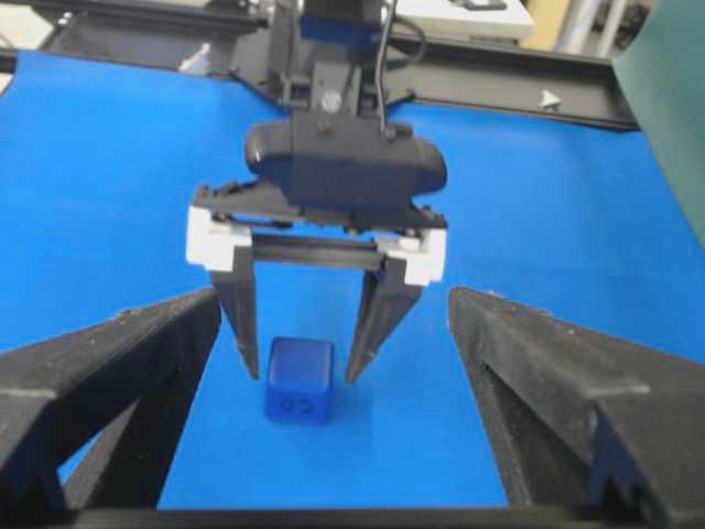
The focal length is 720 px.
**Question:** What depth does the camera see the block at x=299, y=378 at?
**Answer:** approximately 43.6 centimetres

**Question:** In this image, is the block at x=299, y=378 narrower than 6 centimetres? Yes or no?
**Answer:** yes

